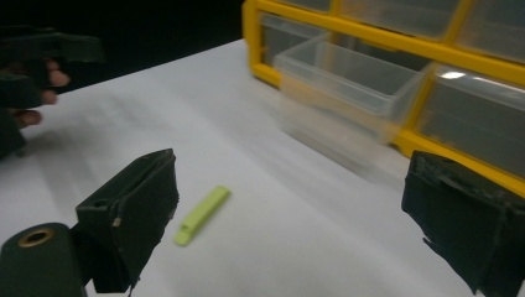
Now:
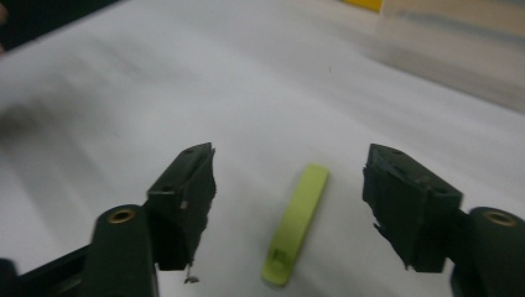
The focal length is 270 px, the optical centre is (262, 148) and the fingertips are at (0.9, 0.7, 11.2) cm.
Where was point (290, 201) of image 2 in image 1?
[199, 201]
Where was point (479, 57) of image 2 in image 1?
[342, 137]
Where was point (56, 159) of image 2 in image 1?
[69, 166]
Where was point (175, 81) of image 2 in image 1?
[156, 128]
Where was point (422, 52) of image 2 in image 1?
[313, 129]
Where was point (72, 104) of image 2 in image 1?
[87, 135]
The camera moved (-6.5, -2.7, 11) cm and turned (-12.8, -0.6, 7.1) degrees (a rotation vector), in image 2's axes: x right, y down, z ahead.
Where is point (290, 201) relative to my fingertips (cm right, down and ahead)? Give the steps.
Match in image 1: (199, 201)
Lens distortion: small
Corrected for the turn = (199, 201) rotated by (12.8, 0.6, -7.1) degrees = (206, 147)
Disparity in x = 206 - 290 = -84 px
Pixels from centre = 206 - 262 = -56 px
Depth = (focal length * move right - pixels from centre * move ahead) / disparity = (270 * (-6.5) - (-56) * 11) / (-84) = (-1755 - (-616)) / (-84) = -1139 / (-84) = 13.6 cm
Right of the camera = (x - centre x) * depth / focal length = (290 - 262) * 13.6 / 270 = 1.4 cm
Down from the camera = (y - centre y) * depth / focal length = (201 - 148) * 13.6 / 270 = 2.7 cm
From the fingertips = (right, down, depth) - fingertips = (1.4, 2.7, 13.6) - (0.9, 0.7, 11.2) = (0.5, 2.0, 2.4) cm
Between the fingers? no
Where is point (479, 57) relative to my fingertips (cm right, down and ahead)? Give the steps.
Match in image 1: (342, 137)
Lens distortion: small
Corrected for the turn = (342, 137) rotated by (12.8, 0.6, -7.1) degrees = (342, 64)
Disparity in x = 342 - 479 = -137 px
Pixels from centre = 342 - 262 = 80 px
Depth = (focal length * move right - pixels from centre * move ahead) / disparity = (270 * (-6.5) - 80 * 11) / (-137) = (-1755 - 880) / (-137) = -2635 / (-137) = 19.2 cm
Right of the camera: about 15.6 cm
Down from the camera: about -6.6 cm
From the fingertips = (right, down, depth) - fingertips = (15.6, -6.6, 19.2) - (0.9, 0.7, 11.2) = (14.7, -7.3, 8.0) cm
Between the fingers? no
